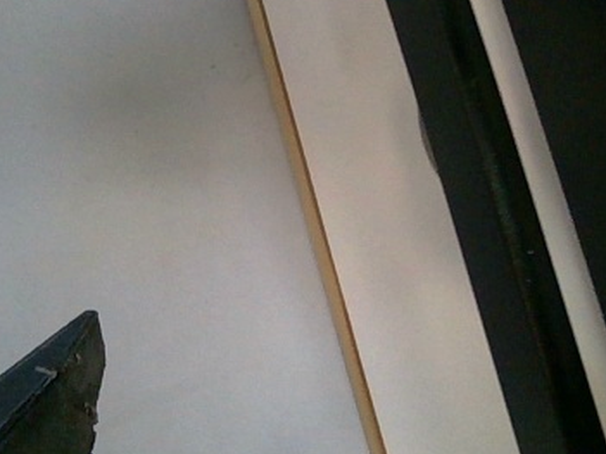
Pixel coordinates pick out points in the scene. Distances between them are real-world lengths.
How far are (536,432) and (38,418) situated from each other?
0.217 ft

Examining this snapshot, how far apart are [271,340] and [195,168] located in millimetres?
68

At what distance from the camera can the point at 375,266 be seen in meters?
0.217

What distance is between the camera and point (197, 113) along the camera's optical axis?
0.254 m

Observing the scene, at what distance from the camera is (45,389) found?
86mm

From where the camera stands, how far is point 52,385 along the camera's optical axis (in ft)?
0.285

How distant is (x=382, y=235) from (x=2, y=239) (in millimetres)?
123

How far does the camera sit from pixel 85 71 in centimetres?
24.2

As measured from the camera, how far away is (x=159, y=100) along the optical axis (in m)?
0.250

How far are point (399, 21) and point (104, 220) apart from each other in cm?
15.8

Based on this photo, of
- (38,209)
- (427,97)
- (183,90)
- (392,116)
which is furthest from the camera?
(183,90)

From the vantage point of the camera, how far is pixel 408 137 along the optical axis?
0.179m

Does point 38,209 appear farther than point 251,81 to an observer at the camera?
No

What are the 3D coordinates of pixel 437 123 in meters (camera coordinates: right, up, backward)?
(0.021, 0.016, -0.104)

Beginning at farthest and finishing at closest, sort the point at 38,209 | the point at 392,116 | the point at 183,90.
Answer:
the point at 183,90, the point at 38,209, the point at 392,116

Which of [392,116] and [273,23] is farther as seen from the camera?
[273,23]

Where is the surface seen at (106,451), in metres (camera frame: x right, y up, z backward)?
(-0.063, -0.072, -0.228)

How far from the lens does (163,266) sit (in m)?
0.242

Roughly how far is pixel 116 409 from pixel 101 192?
73 mm

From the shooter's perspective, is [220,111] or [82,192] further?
[220,111]

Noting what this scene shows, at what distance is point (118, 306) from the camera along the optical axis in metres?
0.235

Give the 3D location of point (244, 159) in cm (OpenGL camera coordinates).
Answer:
(-2.2, 2.6, -25.8)

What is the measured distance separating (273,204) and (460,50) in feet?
0.549
